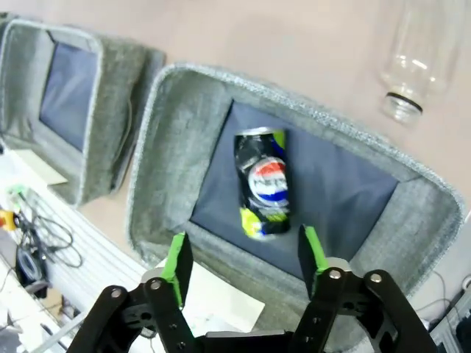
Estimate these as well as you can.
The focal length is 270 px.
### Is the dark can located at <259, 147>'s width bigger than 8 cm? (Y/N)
N

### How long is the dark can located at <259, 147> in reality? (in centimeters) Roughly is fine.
roughly 11 cm

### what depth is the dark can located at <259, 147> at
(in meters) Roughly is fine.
roughly 0.26 m

